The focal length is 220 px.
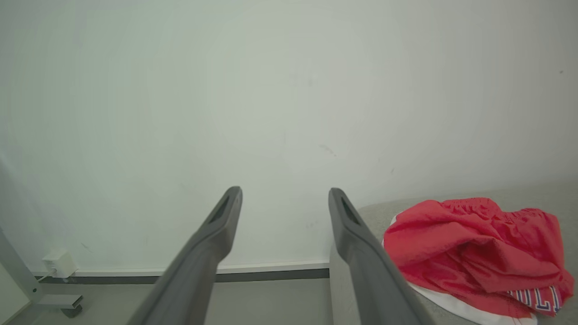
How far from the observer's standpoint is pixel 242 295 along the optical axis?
75.7 cm

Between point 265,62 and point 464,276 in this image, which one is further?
point 265,62

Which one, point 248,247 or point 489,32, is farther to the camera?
point 248,247

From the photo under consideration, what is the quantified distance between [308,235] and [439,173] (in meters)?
0.397

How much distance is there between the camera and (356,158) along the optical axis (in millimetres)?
579

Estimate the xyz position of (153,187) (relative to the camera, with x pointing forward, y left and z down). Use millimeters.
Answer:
(640, 390, 18)

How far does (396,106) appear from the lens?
52.1cm

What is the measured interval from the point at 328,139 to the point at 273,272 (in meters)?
0.477

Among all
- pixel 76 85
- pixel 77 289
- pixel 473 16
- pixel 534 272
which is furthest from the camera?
pixel 77 289

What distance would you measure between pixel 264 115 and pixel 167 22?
0.956 ft

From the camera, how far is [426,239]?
0.248m

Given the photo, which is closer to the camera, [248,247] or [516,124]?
[516,124]

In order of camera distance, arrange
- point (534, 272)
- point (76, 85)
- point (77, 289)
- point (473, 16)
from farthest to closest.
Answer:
point (77, 289), point (76, 85), point (473, 16), point (534, 272)

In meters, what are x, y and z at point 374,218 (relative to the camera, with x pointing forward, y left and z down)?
(0.423, -0.163, 0.072)

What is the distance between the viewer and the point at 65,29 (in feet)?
1.616

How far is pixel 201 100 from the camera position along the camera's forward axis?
54.5 centimetres

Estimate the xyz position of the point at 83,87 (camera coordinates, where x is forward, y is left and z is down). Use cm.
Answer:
(54.3, 51.8, -23.8)

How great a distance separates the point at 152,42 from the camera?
499 mm

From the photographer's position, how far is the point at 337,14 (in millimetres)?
459

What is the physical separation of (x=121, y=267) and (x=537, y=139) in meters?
1.277

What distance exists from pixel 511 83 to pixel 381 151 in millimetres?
310

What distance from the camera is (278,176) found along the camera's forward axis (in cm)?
61.0

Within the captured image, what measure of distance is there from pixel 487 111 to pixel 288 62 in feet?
1.555
